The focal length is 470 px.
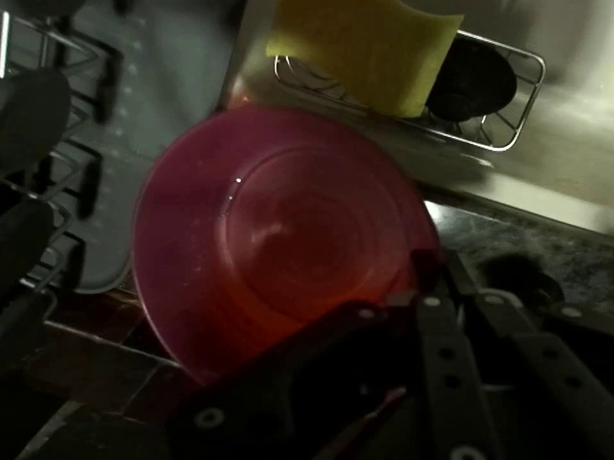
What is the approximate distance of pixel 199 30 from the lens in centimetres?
24.6

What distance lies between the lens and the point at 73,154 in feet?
0.929

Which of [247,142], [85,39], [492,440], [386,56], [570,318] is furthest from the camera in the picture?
[386,56]

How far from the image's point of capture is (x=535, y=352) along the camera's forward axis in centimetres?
9.3

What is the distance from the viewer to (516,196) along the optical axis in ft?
0.986

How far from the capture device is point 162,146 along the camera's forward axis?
275mm

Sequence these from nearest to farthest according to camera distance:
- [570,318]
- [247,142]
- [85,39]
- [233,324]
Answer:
1. [570,318]
2. [247,142]
3. [233,324]
4. [85,39]

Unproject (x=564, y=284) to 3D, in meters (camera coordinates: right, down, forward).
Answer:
(0.163, 0.035, 0.285)

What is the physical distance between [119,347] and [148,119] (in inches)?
5.79

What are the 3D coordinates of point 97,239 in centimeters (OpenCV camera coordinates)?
(-13.1, 0.6, 30.7)

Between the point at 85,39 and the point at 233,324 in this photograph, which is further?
the point at 85,39

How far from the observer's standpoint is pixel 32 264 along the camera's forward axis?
0.755ft

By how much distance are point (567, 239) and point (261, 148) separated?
0.201 m

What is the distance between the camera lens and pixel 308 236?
203 mm

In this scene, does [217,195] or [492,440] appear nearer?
[492,440]

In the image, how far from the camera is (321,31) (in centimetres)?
30.9

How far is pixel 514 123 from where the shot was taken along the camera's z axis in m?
0.332

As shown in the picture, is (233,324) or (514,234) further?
(514,234)

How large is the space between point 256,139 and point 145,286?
0.076 meters

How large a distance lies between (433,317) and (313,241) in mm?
95

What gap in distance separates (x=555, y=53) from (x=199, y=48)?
13.63 inches

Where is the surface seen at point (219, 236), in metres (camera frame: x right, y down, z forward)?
(-0.038, 0.003, 0.210)

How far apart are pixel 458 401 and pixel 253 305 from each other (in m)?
0.146
